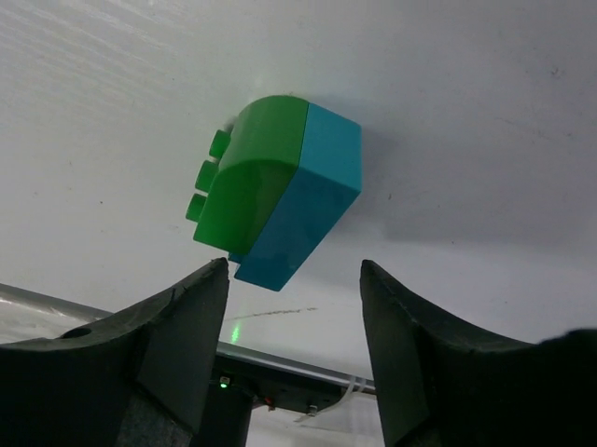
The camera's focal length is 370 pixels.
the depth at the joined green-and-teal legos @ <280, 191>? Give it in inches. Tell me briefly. In this image, the depth of the joined green-and-teal legos @ <280, 191> is roughly 4.0 inches.
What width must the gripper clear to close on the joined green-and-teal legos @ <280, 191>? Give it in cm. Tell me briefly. Side to side, the width of the joined green-and-teal legos @ <280, 191> is about 4.9 centimetres.
